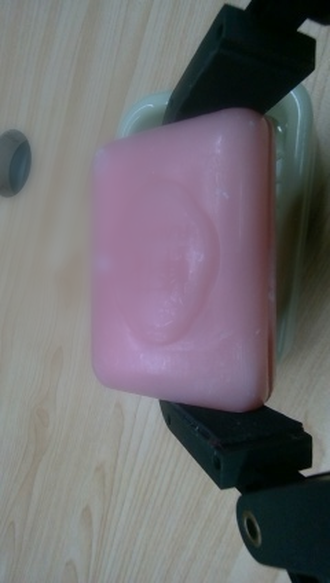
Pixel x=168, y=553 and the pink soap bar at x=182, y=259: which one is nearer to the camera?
pink soap bar at x=182, y=259
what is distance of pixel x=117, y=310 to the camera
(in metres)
0.082
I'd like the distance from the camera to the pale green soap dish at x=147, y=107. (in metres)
0.132
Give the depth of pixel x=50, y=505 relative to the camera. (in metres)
0.220
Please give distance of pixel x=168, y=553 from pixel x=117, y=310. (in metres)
0.177
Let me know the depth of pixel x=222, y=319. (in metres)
0.070
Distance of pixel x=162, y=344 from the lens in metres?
0.077
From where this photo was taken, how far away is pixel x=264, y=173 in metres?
0.068
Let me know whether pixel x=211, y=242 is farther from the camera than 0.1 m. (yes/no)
no
